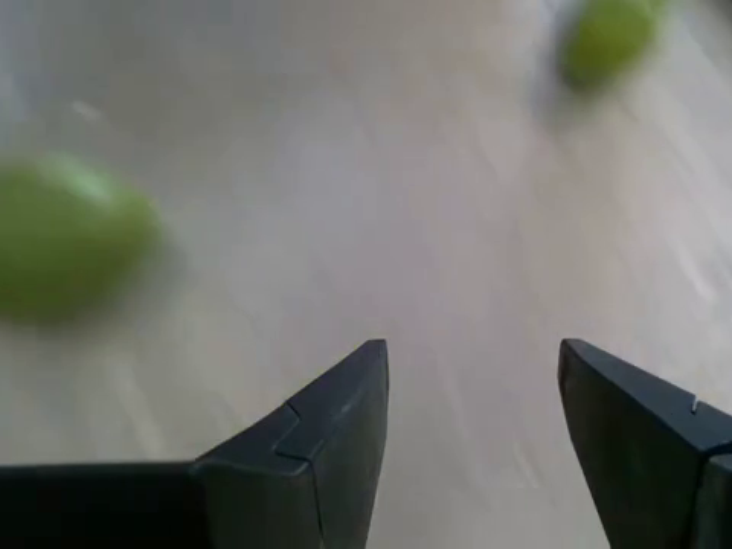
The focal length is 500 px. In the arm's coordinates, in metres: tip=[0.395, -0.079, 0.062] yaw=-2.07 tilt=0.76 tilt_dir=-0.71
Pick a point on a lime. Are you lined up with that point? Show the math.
Lime: at (38, 237)
Spot straight below the gripper: (427, 401)
Offset right in the image ≈ -0.111 m
Offset up in the image ≈ 0.034 m
Image right, in the arm's axes = (cos(yaw), sin(yaw)) = (cos(-2.07), sin(-2.07)) = (-0.479, -0.878)
Image up, in the arm's axes = (-sin(yaw), cos(yaw)) = (0.878, -0.479)
Move = offset right * image right + offset up * image up = -0.111 * (-0.479, -0.878) + 0.034 * (0.878, -0.479) = (0.083, 0.081) m
Goal = tip + move = (0.395, -0.079) + (0.083, 0.081) = (0.478, 0.002) m
Distance to move = sqrt(0.083^2 + 0.081^2) = 0.116 m
Lined up (within 0.02 m)? 0.116 >= 0.02, so no
